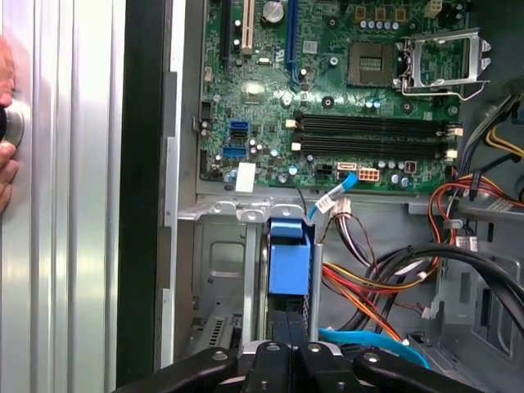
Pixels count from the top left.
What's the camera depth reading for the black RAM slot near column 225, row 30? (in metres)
I'd say 0.299 m.
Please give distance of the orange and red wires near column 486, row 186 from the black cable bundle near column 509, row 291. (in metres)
My estimate is 0.095 m.
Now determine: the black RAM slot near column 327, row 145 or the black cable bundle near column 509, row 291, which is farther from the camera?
The black RAM slot is farther.
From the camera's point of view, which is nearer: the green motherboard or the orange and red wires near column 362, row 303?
Looks like the orange and red wires.
